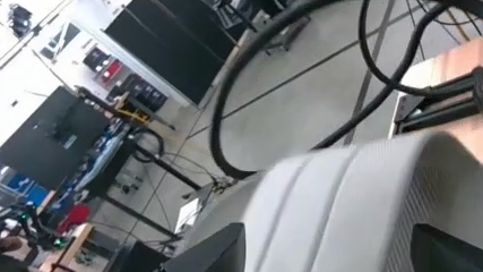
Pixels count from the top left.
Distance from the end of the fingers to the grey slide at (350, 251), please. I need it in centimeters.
0.8 centimeters.
